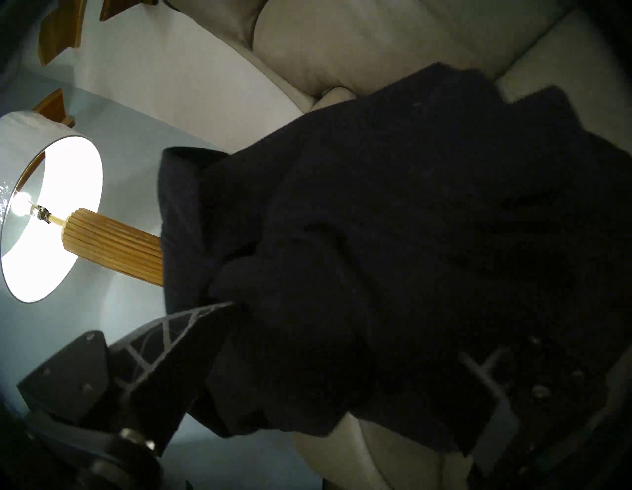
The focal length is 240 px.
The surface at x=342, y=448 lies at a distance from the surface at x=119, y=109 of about 162.7cm.
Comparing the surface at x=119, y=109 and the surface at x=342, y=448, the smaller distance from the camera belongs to the surface at x=342, y=448.
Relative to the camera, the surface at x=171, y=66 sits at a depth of 91.4cm.
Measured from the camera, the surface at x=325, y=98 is 36.8cm away.
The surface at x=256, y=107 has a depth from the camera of 105.4cm.
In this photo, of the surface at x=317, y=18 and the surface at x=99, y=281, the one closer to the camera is the surface at x=317, y=18.
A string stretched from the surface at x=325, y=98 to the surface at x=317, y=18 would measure 11.9cm.
